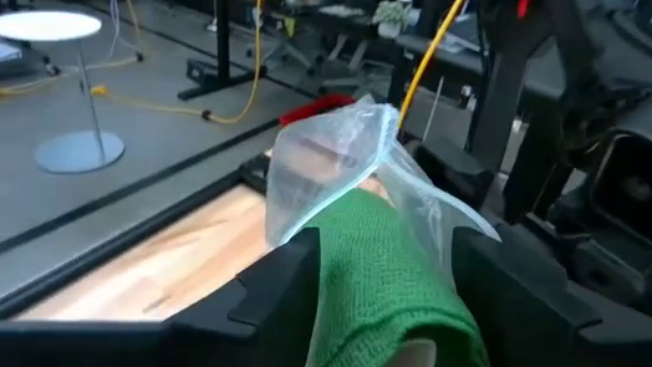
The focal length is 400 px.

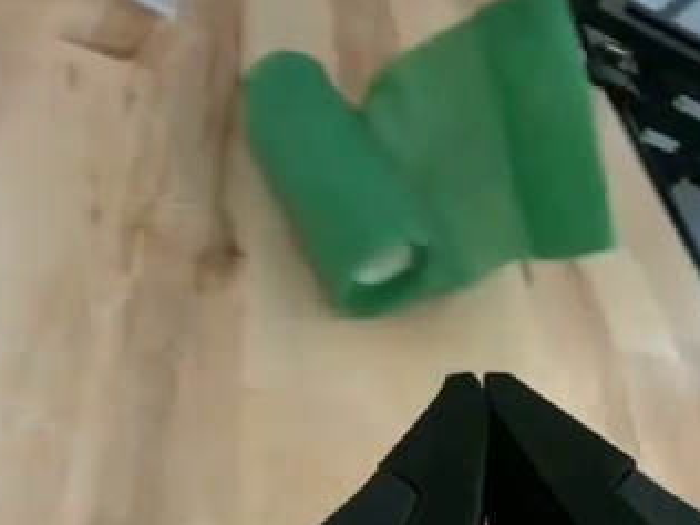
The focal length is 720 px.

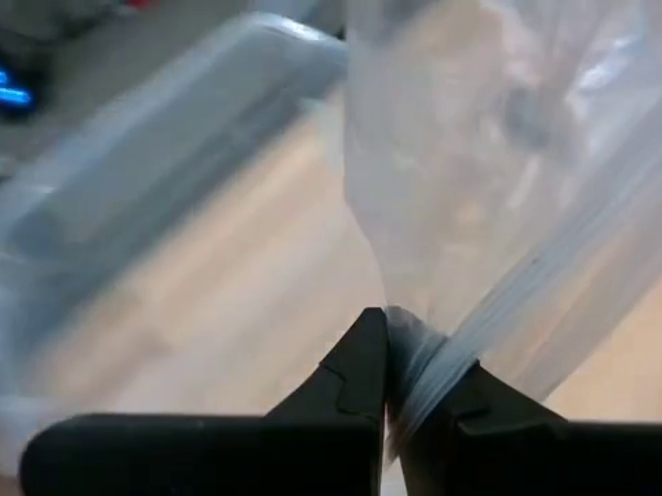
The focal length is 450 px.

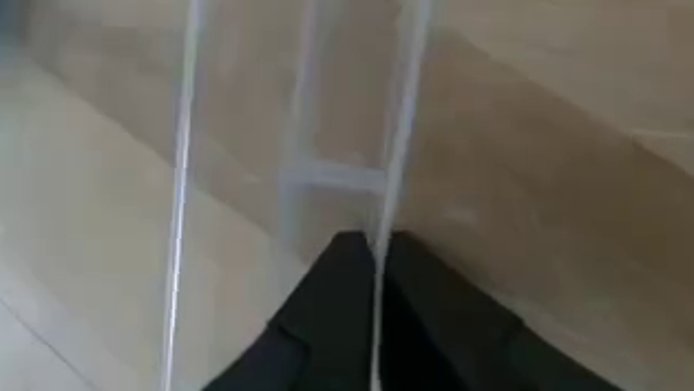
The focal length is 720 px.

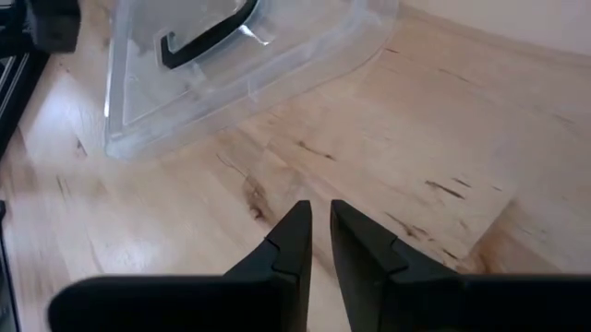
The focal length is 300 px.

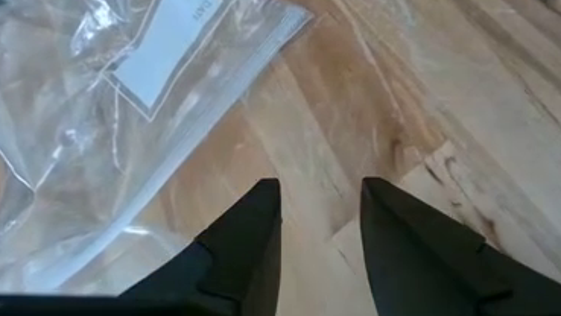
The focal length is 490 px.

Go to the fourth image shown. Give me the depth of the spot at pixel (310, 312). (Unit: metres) 0.08 m
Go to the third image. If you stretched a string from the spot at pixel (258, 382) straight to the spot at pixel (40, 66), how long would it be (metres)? 2.85 m
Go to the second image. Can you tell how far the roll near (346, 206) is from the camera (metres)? 0.26 m
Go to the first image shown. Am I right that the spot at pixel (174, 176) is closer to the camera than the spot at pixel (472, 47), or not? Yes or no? no
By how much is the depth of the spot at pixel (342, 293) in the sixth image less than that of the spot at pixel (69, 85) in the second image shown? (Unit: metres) 0.15 m
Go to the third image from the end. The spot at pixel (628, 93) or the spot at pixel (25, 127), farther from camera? the spot at pixel (25, 127)
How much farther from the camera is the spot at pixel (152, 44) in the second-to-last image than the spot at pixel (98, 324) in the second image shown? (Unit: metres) 0.07 m
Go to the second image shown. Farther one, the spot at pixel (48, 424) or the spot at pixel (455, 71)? the spot at pixel (455, 71)
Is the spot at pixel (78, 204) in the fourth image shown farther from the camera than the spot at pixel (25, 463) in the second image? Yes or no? no
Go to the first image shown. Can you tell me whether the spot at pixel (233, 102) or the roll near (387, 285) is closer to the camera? the roll near (387, 285)
